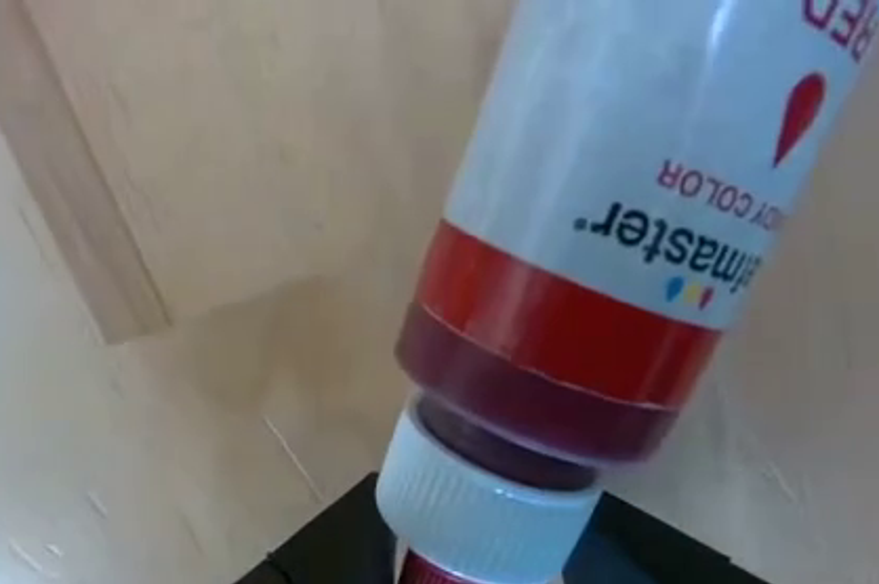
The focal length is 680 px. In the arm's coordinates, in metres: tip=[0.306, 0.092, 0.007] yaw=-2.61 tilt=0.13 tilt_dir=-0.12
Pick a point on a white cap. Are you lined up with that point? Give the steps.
White cap: pixel (484, 494)
Where the gripper would land: (479, 503)
Gap right in the picture ~ 0.001 m
Gap up in the picture ~ 0.015 m
Picture right, in the arm's axes = (cos(yaw), sin(yaw)) = (cos(-2.61), sin(-2.61)) = (-0.862, -0.507)
Picture up, in the arm's axes = (-sin(yaw), cos(yaw)) = (0.507, -0.862)
Move = gap right * picture right + gap up * picture up = 0.001 * (-0.862, -0.507) + 0.015 * (0.507, -0.862) = (0.007, -0.013) m
Target = tip + move = (0.306, 0.092) + (0.007, -0.013) = (0.313, 0.079) m
Length of the move = sqrt(0.007**2 + (-0.013)**2) = 0.015 m
Lined up (within 0.02 m)? 0.015 < 0.02, so yes
